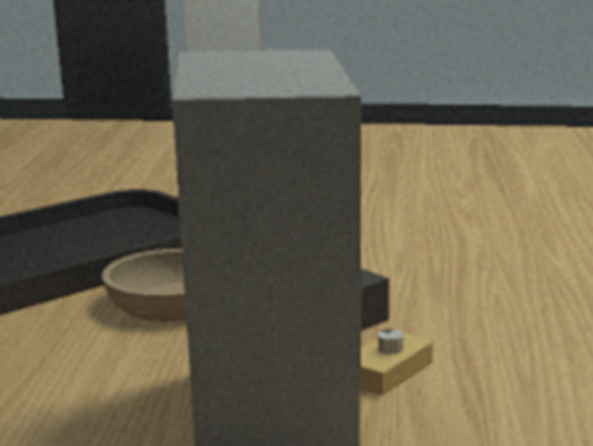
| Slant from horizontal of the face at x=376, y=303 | 90° |
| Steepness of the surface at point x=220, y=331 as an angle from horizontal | 90° |
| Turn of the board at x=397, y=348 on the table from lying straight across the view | 52° |
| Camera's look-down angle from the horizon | 18° |
